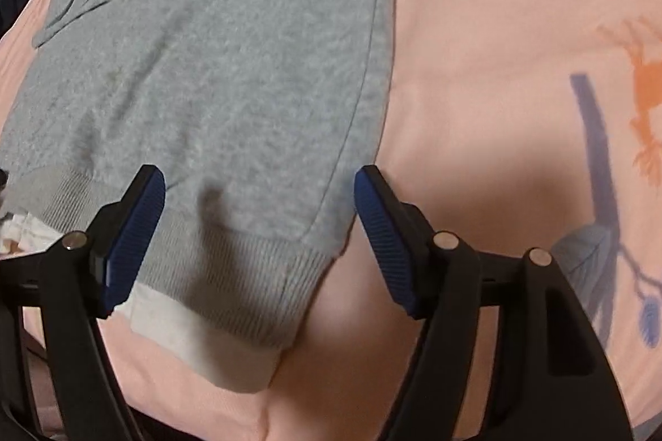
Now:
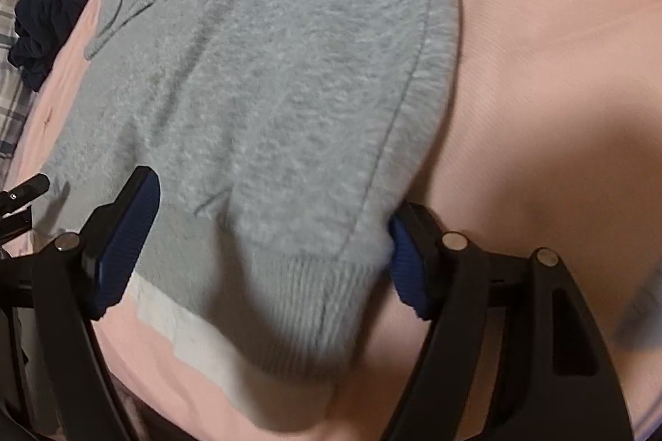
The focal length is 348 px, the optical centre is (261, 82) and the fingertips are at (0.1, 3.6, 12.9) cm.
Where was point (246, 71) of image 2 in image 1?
[202, 78]
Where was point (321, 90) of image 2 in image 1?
[275, 104]
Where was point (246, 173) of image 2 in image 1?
[209, 168]
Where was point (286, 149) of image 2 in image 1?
[244, 150]
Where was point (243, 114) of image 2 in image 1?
[198, 115]
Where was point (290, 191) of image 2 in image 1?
[256, 187]
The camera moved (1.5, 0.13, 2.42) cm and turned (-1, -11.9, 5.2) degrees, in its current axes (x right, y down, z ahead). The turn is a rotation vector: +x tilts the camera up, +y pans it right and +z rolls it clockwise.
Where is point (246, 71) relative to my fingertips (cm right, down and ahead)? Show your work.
Same point in image 1: (202, 78)
Lens distortion: small
With the camera's turn undone = (202, 78) rotated by (1, 11.9, -5.2) degrees = (274, 74)
Shift in x = 274 - 246 = 28 px
Pixels from centre = 274 - 261 = 13 px
Depth = (focal length * move right - pixels from centre * move ahead) / shift = (348 * 1.5 - 13 * 2.42) / 28 = (522 - 31.46) / 28 = 490.54 / 28 = 17.5 cm
Right of the camera = (x - centre x) * depth / focal length = (246 - 261) * 17.5 / 348 = -0.8 cm
Down from the camera = (y - centre y) * depth / focal length = (71 - 82) * 17.5 / 348 = -0.6 cm
Offset = (right, down, depth) - fingertips = (-0.8, -0.6, 17.5) - (0.1, 3.6, 12.9) = (-0.9, -4.2, 4.6) cm
Between the fingers? no
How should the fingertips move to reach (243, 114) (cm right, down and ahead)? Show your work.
Same point in image 1: (198, 115)
Lens distortion: small
With the camera's turn undone = (198, 115) rotated by (1, 11.9, -5.2) degrees = (274, 111)
Shift in x = 274 - 243 = 31 px
Pixels from centre = 274 - 261 = 13 px
Depth = (focal length * move right - pixels from centre * move ahead) / shift = (348 * 1.5 - 13 * 2.42) / 31 = (522 - 31.46) / 31 = 490.54 / 31 = 15.8 cm
Right of the camera = (x - centre x) * depth / focal length = (243 - 261) * 15.8 / 348 = -0.8 cm
Down from the camera = (y - centre y) * depth / focal length = (114 - 82) * 15.8 / 348 = 1.5 cm
Offset = (right, down, depth) - fingertips = (-0.8, 1.5, 15.8) - (0.1, 3.6, 12.9) = (-0.9, -2.1, 2.9) cm
Between the fingers? no
